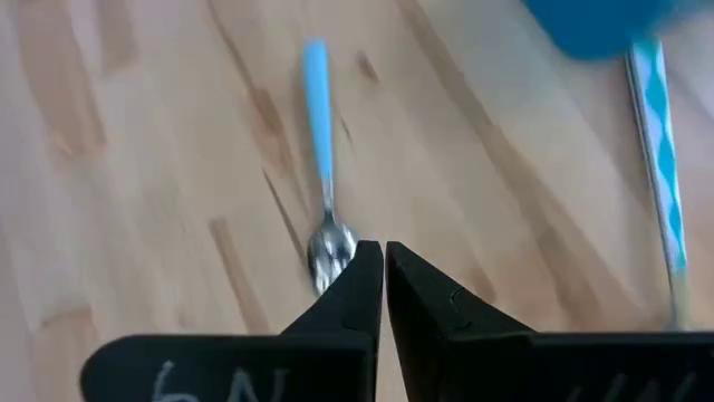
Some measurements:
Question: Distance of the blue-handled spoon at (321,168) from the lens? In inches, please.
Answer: approx. 8.4 in

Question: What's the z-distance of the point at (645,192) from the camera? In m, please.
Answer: approx. 0.185 m

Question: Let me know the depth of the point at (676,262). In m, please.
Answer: approx. 0.167 m

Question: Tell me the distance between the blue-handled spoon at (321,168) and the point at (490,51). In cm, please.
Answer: approx. 12.0 cm

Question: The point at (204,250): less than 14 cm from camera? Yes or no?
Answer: no

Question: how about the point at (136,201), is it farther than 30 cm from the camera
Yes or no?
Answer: no

